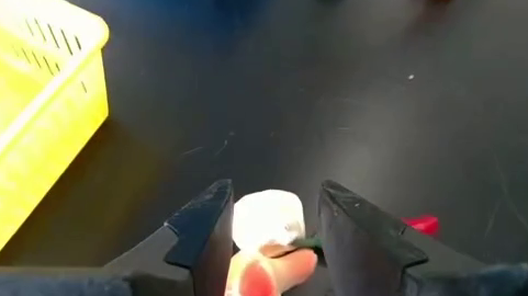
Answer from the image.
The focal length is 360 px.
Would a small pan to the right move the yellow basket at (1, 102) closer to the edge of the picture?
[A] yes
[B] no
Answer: A
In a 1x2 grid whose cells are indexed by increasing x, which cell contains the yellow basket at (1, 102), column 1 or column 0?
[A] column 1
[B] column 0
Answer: B
